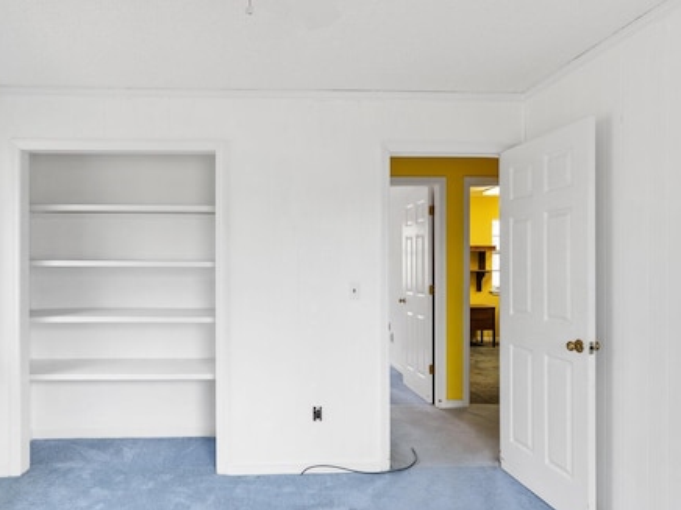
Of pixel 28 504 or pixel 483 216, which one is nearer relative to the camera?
pixel 28 504

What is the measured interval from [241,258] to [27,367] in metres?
1.57

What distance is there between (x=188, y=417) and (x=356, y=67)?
2.71m

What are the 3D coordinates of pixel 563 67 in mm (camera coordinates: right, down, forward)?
(1207, -1028, 3038)

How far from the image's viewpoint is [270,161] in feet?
10.8

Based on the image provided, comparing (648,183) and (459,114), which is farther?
(459,114)

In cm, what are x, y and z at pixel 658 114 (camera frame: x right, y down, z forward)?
(135, -60, 242)

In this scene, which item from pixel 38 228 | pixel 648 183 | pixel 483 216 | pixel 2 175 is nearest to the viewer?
pixel 648 183

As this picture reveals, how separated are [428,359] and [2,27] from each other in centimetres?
415

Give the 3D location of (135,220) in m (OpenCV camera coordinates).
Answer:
(-1.52, -0.25, 3.73)

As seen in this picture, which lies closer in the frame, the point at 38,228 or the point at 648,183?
the point at 648,183

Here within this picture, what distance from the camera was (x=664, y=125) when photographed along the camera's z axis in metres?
2.39

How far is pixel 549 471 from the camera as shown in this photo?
2.95 metres

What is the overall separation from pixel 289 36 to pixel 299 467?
2.51 metres

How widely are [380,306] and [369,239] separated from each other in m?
0.43

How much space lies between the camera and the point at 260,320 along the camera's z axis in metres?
3.27

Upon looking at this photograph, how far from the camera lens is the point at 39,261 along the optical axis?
331 cm

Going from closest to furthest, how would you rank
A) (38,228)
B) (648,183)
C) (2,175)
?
1. (648,183)
2. (2,175)
3. (38,228)

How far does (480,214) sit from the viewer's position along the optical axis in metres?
8.61

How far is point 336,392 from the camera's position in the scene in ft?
11.0

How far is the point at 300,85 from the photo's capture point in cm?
318

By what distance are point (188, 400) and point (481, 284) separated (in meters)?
5.94

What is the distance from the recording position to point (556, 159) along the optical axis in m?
2.90
